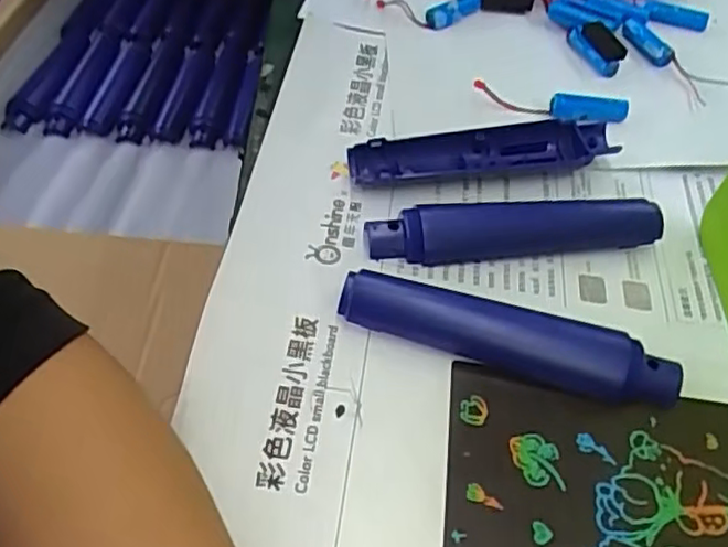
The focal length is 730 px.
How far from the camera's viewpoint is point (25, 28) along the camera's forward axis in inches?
30.55

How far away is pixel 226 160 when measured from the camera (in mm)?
694

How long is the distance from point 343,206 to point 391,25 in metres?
0.164

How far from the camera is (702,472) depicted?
334mm

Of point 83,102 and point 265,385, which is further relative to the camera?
point 83,102

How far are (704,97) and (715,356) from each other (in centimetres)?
21.8

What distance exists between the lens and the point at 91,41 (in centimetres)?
75.6

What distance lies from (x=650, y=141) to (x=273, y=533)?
1.213ft

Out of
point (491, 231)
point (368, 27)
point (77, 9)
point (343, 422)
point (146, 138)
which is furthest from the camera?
point (77, 9)

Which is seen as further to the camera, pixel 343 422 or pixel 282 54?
pixel 282 54

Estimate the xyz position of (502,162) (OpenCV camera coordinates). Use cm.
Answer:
(8.5, -6.8, 44.6)

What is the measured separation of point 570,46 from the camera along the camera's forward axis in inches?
21.37

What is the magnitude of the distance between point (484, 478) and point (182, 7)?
66.9 cm

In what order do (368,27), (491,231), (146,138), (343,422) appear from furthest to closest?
(146,138), (368,27), (491,231), (343,422)

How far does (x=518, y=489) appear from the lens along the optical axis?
0.323 m

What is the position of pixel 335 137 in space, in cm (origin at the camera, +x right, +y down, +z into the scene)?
(-1.8, -8.6, 46.0)

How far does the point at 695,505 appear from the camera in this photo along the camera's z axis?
0.321 metres

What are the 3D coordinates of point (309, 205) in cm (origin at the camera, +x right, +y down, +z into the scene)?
(-3.2, -3.9, 42.3)

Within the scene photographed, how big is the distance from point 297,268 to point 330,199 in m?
0.054

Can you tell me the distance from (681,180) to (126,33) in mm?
582

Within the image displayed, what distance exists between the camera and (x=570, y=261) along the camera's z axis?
40.6cm

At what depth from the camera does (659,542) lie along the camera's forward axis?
1.017 ft

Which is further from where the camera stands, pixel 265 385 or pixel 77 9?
pixel 77 9
